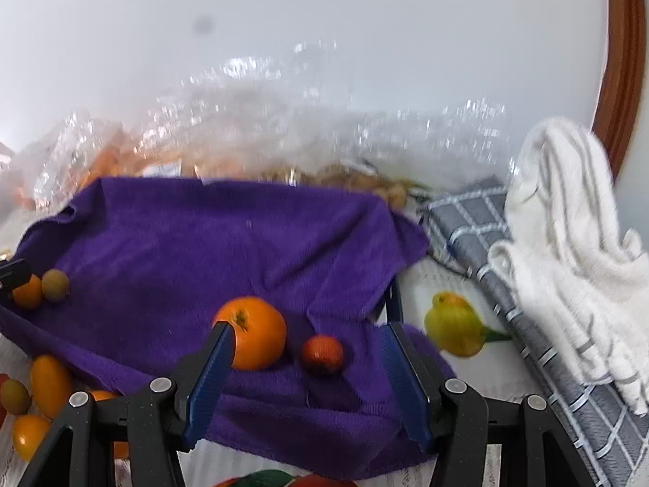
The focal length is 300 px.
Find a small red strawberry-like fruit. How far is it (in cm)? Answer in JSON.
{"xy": [321, 355], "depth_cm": 15.3}
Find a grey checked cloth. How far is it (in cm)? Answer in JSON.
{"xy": [462, 226], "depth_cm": 23.6}
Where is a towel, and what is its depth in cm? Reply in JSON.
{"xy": [152, 253], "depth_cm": 23.4}
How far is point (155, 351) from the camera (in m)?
0.163
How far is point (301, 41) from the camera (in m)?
0.280
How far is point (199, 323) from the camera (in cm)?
18.4
